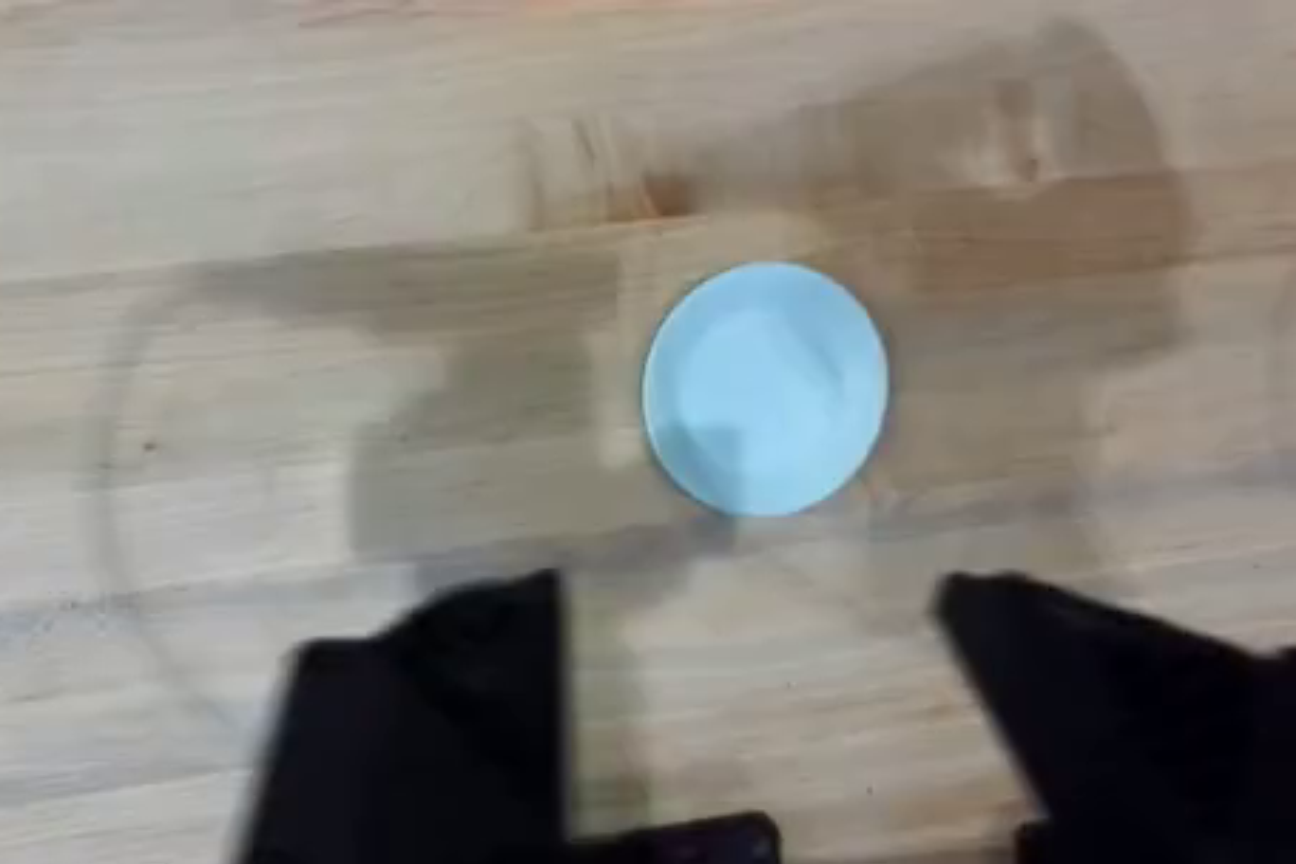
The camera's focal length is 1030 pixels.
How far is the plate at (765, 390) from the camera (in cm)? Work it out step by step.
Physical size ≈ 11.5 cm
Edges: (764, 262), (764, 515)
Apparent size = 515 - 262 = 253 px
Depth = focal length × physical size / apparent size = 1030 × 11.5 / 253 = 46.8 cm
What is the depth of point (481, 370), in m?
0.465
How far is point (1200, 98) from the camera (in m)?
0.480
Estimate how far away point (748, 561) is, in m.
0.493
